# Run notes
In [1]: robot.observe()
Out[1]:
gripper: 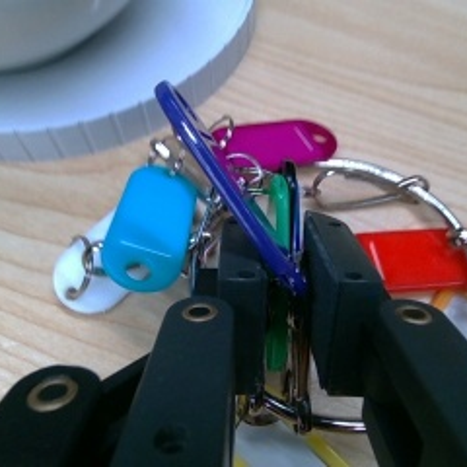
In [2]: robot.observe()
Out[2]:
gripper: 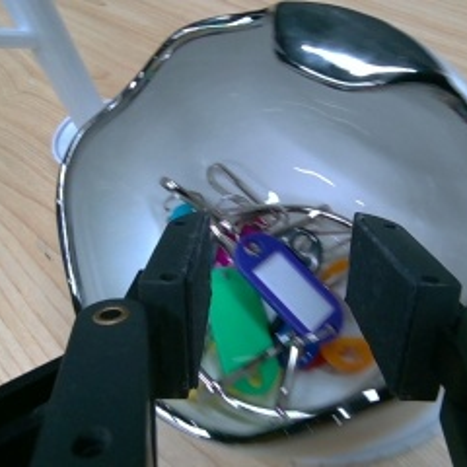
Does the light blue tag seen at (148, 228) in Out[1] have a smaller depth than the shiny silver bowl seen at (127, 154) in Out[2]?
yes
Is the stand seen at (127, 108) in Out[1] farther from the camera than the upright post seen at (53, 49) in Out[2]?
no
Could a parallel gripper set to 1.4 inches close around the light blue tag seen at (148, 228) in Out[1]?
yes
